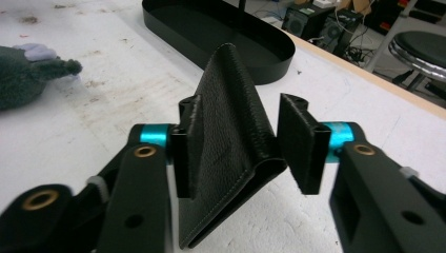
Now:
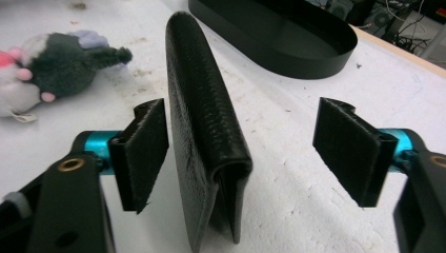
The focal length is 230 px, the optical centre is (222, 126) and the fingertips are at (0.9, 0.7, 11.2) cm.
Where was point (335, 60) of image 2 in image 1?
[277, 67]
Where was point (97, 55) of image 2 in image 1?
[44, 67]
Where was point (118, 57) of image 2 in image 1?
[66, 69]
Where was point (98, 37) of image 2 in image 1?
[46, 50]
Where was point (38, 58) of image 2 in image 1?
out of view
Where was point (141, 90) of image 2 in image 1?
[93, 99]
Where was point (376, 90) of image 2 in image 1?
[312, 92]
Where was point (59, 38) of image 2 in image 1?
[3, 51]
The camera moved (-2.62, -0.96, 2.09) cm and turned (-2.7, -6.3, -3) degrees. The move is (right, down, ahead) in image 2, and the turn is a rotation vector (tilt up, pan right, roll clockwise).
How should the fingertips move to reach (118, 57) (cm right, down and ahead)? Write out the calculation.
In image 1: (66, 69)
Lens distortion: small
Corrected for the turn = (66, 69) rotated by (2.7, 6.3, 3) degrees = (102, 54)
Disparity in x = 102 − 118 = -16 px
Pixels from centre = 102 − 222 = -120 px
Depth = (focal length × move right − pixels from centre × move ahead) / disparity = (230 × (-2.62) − (-120) × 2.09) / (-16) = (-602.6 − (-250.8)) / (-16) = -351.8 / (-16) = 22.0 cm
Right of the camera ≈ -10.1 cm
Down from the camera ≈ -6.6 cm
Offset = (right, down, depth) − fingertips = (-10.1, -6.6, 22.0) − (0.9, 0.7, 11.2) = (-11.0, -7.3, 10.8) cm
Between the fingers? no
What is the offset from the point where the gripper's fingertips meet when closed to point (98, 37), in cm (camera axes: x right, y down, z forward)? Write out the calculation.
In image 1: (46, 50)
Lens distortion: small, but the shift is too small to rely on once the turn is undone
Estimated depth ≈ 22.2 cm
Right of the camera ≈ -12.2 cm
Down from the camera ≈ -8.7 cm
Offset = (right, down, depth) − fingertips = (-12.2, -8.7, 22.2) − (0.9, 0.7, 11.2) = (-13.1, -9.4, 11.0) cm
Between the fingers? no
